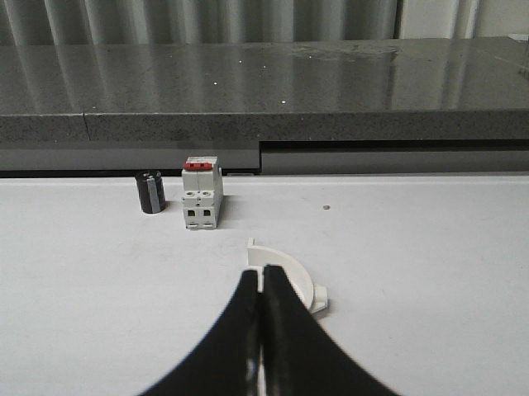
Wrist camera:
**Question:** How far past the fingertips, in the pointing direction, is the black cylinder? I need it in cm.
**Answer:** 35.1

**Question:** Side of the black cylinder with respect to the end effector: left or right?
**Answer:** left

